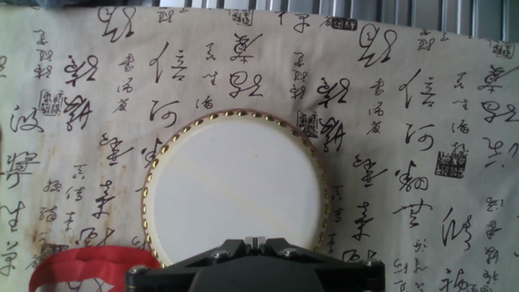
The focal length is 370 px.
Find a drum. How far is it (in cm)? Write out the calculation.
Pixel: (237, 186)
Edges: (142, 193), (325, 175)
Apparent size = √((325 − 142)² + (193 − 175)²) = 184 px
True size ≈ 15.5 cm
Depth = focal length × true size ÷ apparent size = 370 × 15.5 ÷ 184 = 31.2 cm
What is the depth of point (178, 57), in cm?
42.8
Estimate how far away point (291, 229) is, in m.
0.30
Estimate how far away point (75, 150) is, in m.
0.41
